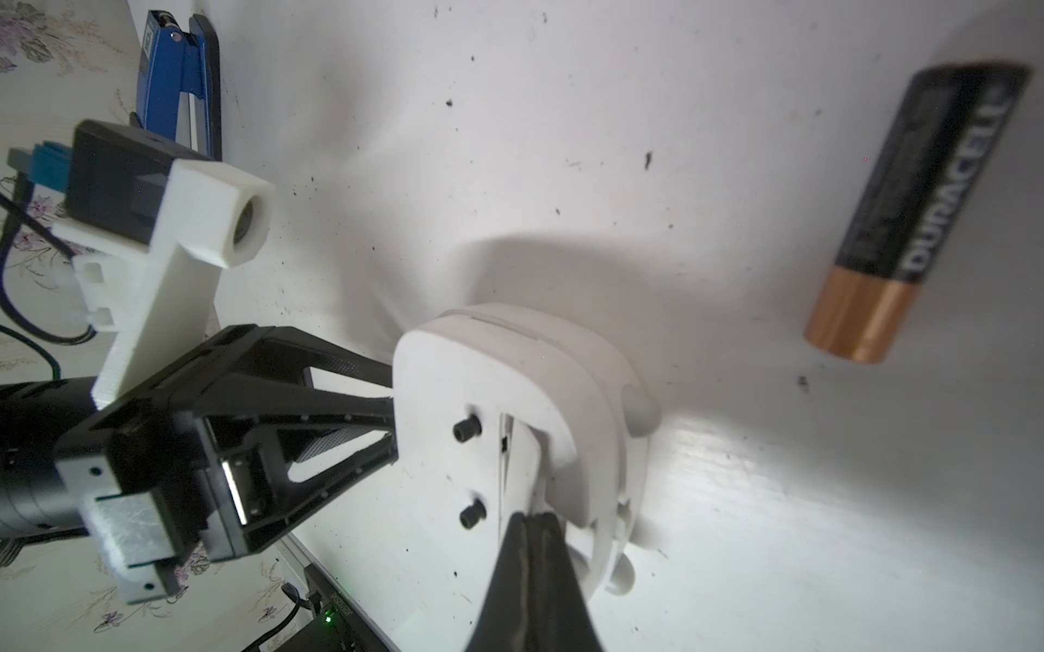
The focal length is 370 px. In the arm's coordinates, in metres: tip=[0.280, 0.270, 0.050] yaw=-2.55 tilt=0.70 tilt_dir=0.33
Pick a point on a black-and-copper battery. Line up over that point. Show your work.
Black-and-copper battery: pixel (958, 102)
Where the gripper would land: (610, 446)
Error right in the picture ≈ 0.060 m
Error up in the picture ≈ 0.091 m
Picture right, in the arm's axes = (cos(yaw), sin(yaw)) = (cos(-2.55), sin(-2.55)) = (-0.830, -0.558)
Picture up, in the arm's axes = (-sin(yaw), cos(yaw)) = (0.558, -0.830)
Move = error right * picture right + error up * picture up = 0.060 * (-0.830, -0.558) + 0.091 * (0.558, -0.830) = (0.001, -0.109) m
Goal = tip + move = (0.280, 0.270) + (0.001, -0.109) = (0.281, 0.161) m
Distance to move = sqrt(0.001^2 + (-0.109)^2) = 0.109 m
Lined up before moving (within 0.02 m)? 0.109 >= 0.02, so no
